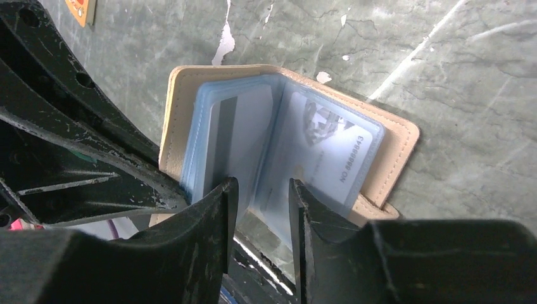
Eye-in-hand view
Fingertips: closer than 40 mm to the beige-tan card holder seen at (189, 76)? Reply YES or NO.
NO
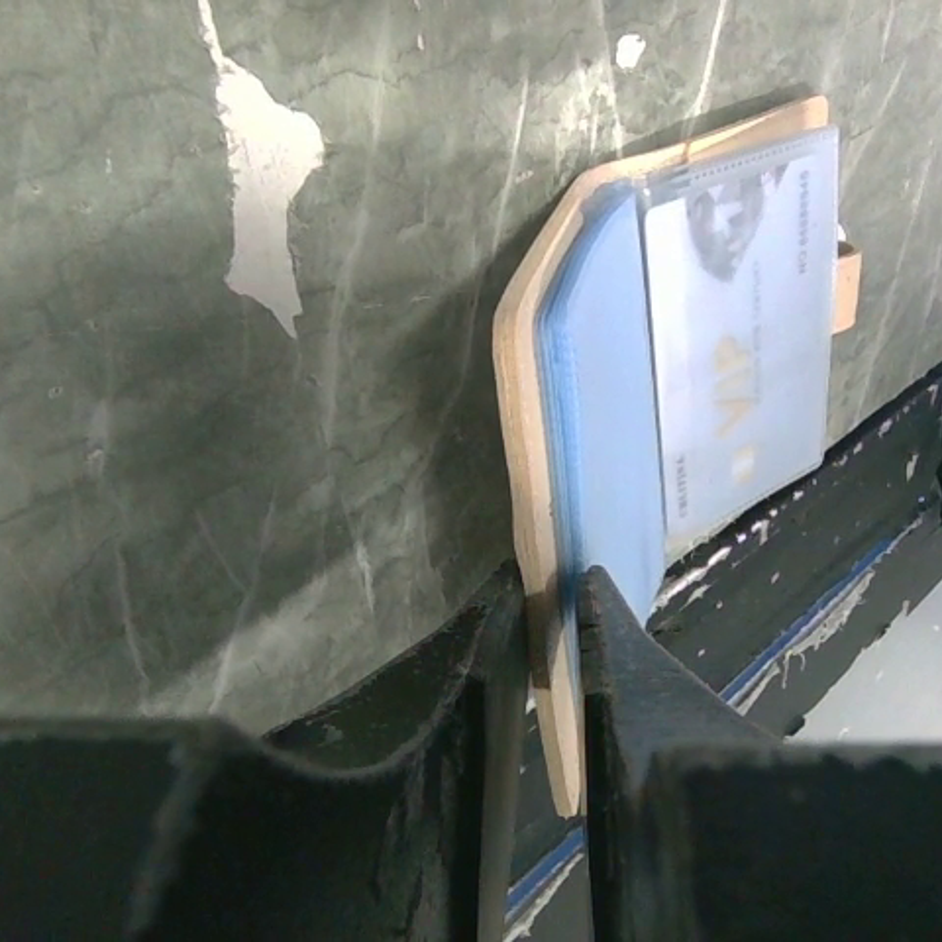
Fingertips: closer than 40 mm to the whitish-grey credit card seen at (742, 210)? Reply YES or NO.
NO
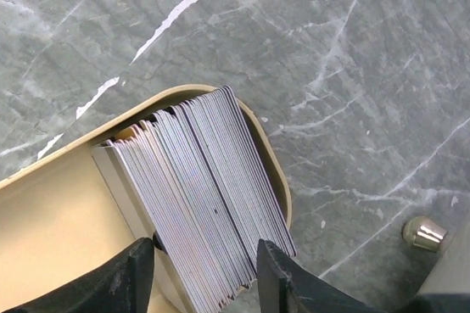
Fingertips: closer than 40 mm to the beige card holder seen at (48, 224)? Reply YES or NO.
NO
